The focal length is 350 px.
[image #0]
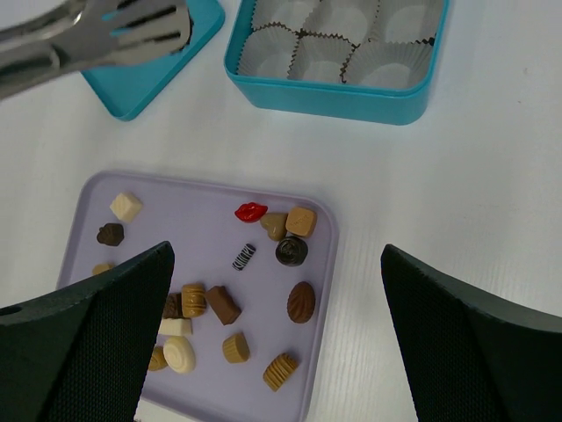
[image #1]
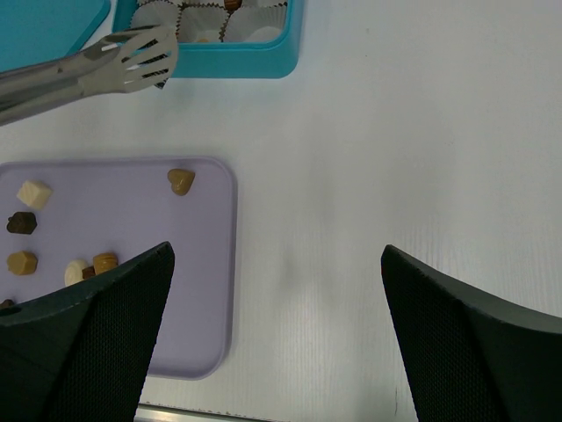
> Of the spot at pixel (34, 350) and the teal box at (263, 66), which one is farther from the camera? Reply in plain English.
The farther one is the teal box at (263, 66).
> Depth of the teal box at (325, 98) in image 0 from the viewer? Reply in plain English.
Maybe 12 inches.
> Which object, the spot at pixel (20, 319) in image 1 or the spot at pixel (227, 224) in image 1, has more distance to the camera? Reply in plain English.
The spot at pixel (227, 224) in image 1 is further away.
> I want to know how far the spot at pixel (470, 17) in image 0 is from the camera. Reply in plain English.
Somewhere near 12 inches.
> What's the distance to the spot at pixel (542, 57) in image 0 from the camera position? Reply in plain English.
About 11 inches.
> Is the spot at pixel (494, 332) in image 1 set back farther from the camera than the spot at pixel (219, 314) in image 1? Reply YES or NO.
NO
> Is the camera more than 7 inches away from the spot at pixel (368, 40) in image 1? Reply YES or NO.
YES
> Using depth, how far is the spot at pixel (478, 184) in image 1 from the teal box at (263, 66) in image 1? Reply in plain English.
It comes to 9 inches.
